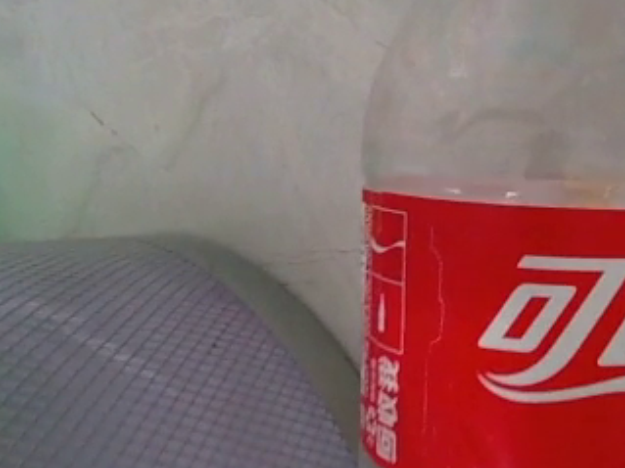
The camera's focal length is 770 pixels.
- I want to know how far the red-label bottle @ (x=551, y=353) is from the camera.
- Approx. 106 mm
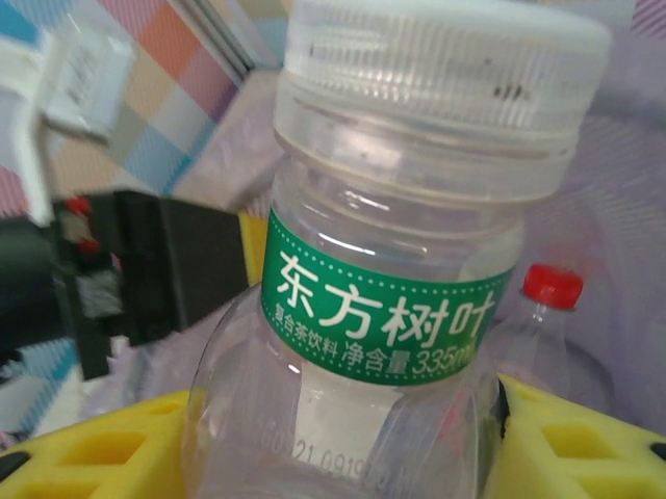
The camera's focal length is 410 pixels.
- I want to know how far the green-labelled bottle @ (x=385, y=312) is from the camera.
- Approx. 66 mm
